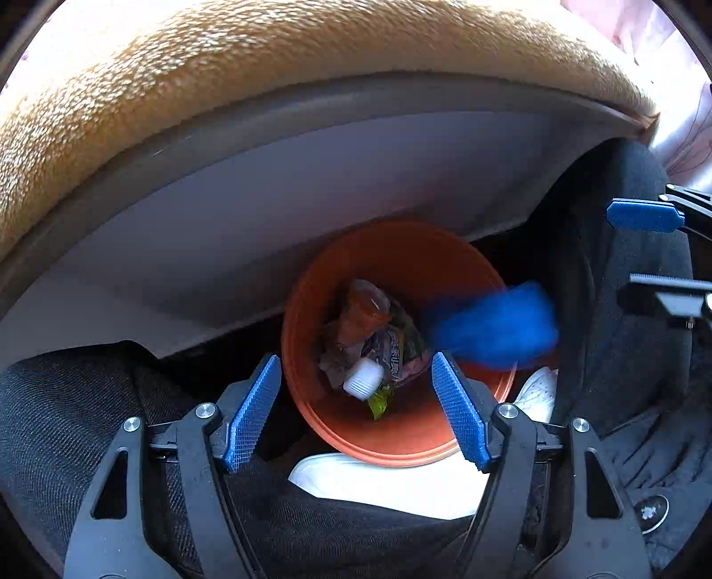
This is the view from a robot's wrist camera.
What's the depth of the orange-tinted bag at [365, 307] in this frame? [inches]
It's about 11.1 inches away.
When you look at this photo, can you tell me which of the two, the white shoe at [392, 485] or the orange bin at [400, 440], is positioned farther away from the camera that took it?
The orange bin is the farther one.
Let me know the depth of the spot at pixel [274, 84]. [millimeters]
It's 62 millimeters away.
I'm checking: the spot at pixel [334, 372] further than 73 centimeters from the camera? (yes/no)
no
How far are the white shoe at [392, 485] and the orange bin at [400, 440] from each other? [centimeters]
Somewhere around 4.9 centimeters.
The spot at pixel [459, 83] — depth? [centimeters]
About 8.5 centimeters.
